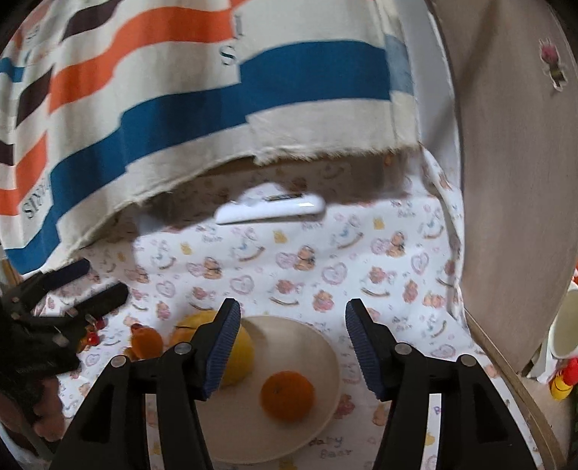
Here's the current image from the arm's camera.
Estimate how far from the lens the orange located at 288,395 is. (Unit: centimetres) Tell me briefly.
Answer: Roughly 16.4 cm.
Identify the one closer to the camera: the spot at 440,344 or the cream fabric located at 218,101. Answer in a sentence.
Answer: The spot at 440,344 is nearer.
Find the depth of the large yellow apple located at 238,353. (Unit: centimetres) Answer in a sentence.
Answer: The large yellow apple located at 238,353 sits about 20.4 cm away.
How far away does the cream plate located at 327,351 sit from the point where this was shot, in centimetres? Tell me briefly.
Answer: Close to 22.6 cm.
